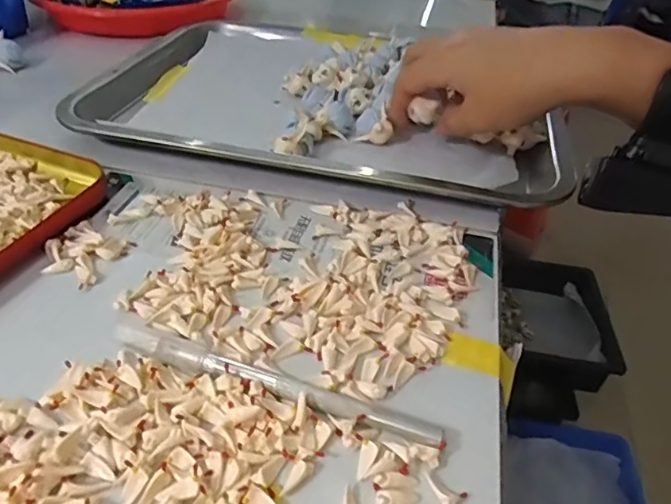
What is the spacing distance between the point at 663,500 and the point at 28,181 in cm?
164.2

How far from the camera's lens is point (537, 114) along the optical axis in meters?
0.310

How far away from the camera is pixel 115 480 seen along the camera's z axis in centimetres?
19.5

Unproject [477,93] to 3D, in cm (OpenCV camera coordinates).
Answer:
(8.2, -9.1, 31.7)

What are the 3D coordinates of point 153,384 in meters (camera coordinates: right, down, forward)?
(-0.075, 0.055, 0.226)

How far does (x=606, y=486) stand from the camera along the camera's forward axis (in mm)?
979

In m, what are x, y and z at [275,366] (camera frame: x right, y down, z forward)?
(-0.026, 0.050, 0.241)

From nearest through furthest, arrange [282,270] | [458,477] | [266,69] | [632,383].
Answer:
1. [458,477]
2. [282,270]
3. [266,69]
4. [632,383]

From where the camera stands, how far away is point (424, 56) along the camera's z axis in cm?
35.5

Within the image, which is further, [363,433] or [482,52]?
[482,52]

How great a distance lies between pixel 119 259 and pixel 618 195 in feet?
0.922

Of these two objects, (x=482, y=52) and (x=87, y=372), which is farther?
(x=482, y=52)

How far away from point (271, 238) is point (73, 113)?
0.581 feet

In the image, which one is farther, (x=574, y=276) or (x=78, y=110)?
(x=574, y=276)

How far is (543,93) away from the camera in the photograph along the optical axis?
29.7 cm

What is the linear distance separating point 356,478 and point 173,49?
447 mm

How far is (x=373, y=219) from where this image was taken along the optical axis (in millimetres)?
331

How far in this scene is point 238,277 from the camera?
27.9 centimetres

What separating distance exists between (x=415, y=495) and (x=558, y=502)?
35.12 inches

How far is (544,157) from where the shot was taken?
0.399m

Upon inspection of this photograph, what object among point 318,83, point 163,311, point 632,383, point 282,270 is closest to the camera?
point 163,311

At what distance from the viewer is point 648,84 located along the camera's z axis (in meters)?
0.282

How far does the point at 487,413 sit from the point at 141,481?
0.138m
